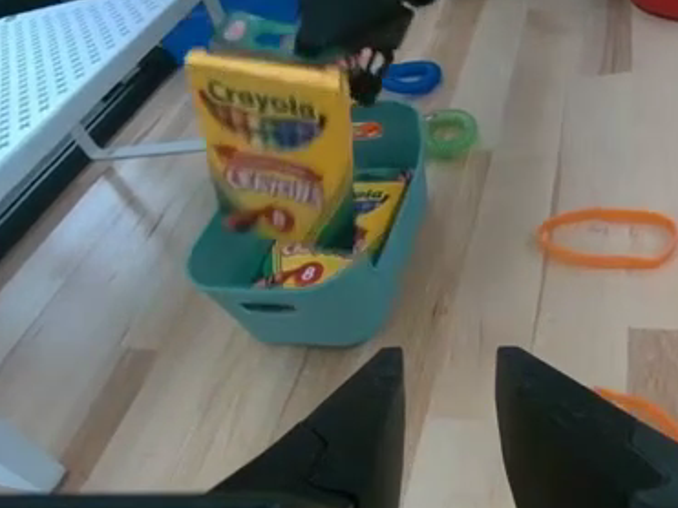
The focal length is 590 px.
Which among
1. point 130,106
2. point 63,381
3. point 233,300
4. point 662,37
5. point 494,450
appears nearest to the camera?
point 494,450

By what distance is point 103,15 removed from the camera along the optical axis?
0.425m

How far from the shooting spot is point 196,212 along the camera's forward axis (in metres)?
0.469

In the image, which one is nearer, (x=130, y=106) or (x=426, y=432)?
(x=426, y=432)

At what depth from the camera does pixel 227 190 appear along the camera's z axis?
0.292 metres

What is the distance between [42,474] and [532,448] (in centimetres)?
30.8

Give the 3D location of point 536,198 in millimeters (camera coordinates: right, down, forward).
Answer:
(119, -34, 348)

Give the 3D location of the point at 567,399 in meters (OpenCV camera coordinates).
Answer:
(0.032, 0.020, 0.079)

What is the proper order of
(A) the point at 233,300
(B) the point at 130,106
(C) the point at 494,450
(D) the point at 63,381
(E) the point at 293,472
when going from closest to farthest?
(E) the point at 293,472, (C) the point at 494,450, (A) the point at 233,300, (D) the point at 63,381, (B) the point at 130,106

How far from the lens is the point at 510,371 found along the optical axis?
92 mm

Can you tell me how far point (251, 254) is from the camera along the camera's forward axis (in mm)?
359

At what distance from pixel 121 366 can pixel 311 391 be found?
13.6 cm

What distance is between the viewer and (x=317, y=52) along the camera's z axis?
0.827 ft

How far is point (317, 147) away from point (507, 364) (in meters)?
0.183

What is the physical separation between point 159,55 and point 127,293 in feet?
1.221

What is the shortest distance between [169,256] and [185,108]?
234mm

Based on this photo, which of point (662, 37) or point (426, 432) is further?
point (662, 37)

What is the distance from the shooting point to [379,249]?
1.021 feet

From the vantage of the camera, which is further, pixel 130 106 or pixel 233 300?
pixel 130 106

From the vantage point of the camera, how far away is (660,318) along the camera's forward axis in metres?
0.261

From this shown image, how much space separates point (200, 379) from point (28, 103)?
0.587ft

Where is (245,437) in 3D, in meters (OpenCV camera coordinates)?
(-0.046, 0.093, 0.302)

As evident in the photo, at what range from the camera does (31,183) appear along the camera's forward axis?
0.573 meters
